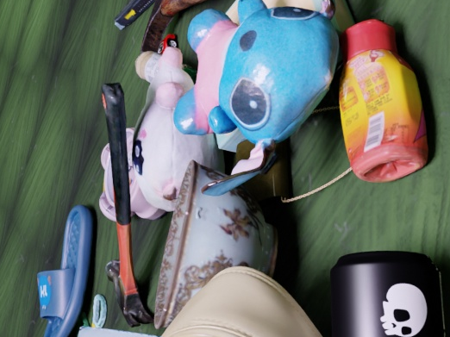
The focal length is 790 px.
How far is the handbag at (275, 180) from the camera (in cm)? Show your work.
Edges: (337, 106), (276, 196)
Physical span across the view ≈ 10.3 cm
Apparent span = √((337 - 276)² + (196 - 106)²) = 109 px
Distance = focal length × physical span / apparent span = 790 × 10.3 / 109 = 74.7 cm
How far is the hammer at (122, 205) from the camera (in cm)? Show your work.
Edges: (102, 86), (133, 327)
Physical span across the view ≈ 27.6 cm
Apparent span = √((133 - 102)² + (327 - 86)²) = 243 px
Distance = focal length × physical span / apparent span = 790 × 27.6 / 243 = 89.7 cm
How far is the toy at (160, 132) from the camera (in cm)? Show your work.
Edges: (173, 45), (163, 212)
Physical span across the view ≈ 18.5 cm
Apparent span = √((173 - 163)² + (212 - 45)²) = 167 px
Distance = focal length × physical span / apparent span = 790 × 18.5 / 167 = 87.5 cm
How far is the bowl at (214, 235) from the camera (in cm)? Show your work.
Edges: (198, 163), (158, 329)
Physical span across the view ≈ 16.1 cm
Apparent span = √((198 - 158)² + (329 - 163)²) = 171 px
Distance = focal length × physical span / apparent span = 790 × 16.1 / 171 = 74.4 cm
